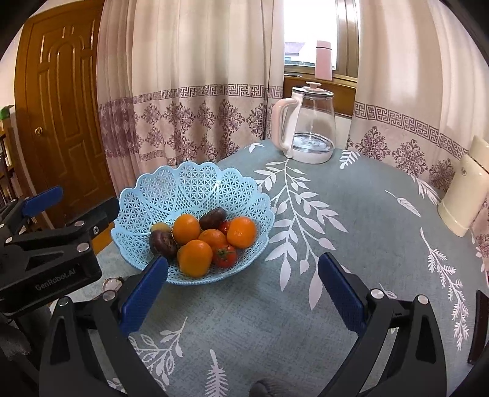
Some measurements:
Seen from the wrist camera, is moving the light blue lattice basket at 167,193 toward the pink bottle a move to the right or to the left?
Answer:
right
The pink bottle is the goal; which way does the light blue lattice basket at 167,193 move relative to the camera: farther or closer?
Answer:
farther
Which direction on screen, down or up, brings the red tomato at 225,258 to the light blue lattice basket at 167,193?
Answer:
up
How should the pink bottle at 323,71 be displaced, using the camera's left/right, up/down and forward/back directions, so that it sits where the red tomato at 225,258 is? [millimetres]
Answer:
left: 306 millimetres, down: 527 millimetres, back: 310 millimetres
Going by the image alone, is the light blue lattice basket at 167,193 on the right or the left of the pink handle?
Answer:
left
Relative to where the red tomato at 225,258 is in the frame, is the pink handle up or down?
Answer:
up
